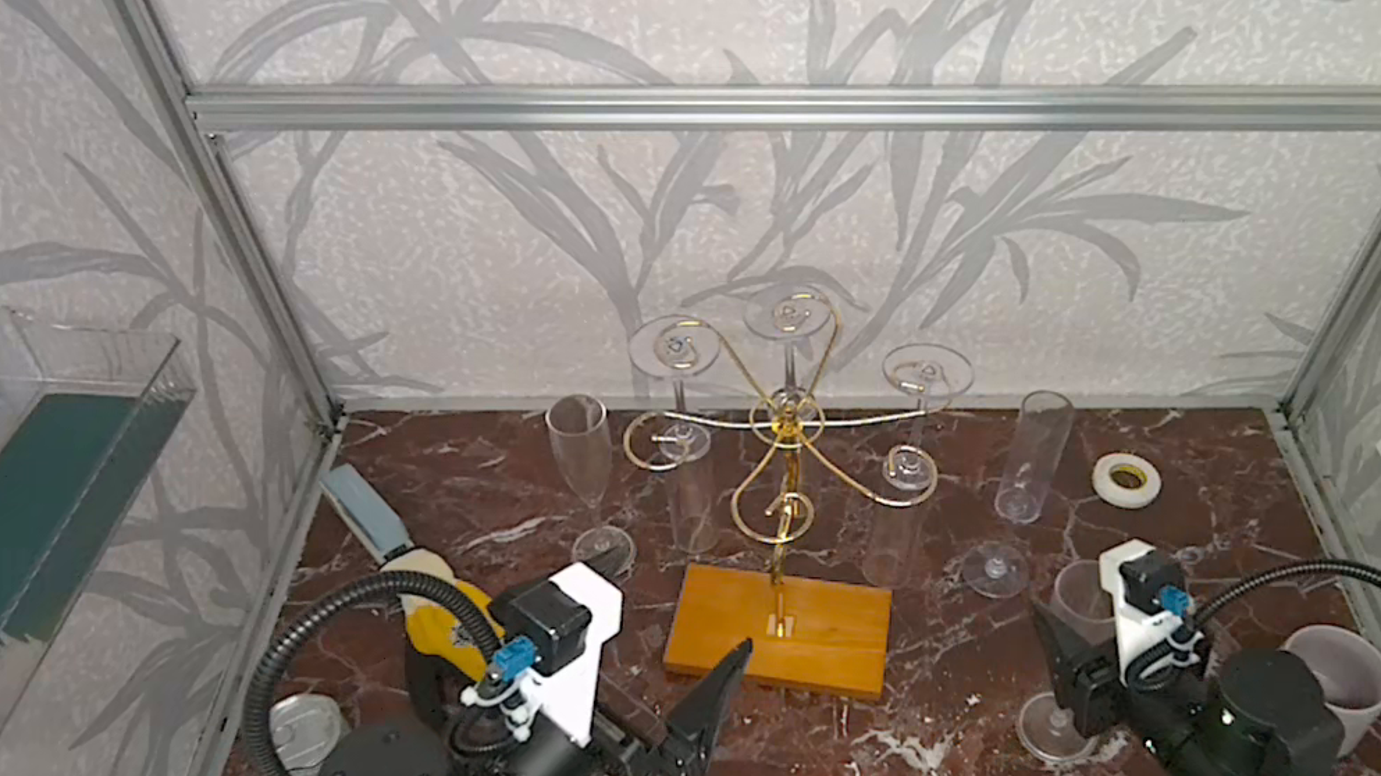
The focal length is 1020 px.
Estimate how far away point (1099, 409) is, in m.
1.246
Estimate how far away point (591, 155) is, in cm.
103.3
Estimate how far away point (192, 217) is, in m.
1.018
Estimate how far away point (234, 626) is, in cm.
109.1
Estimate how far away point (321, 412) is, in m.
1.248
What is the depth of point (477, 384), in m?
1.259
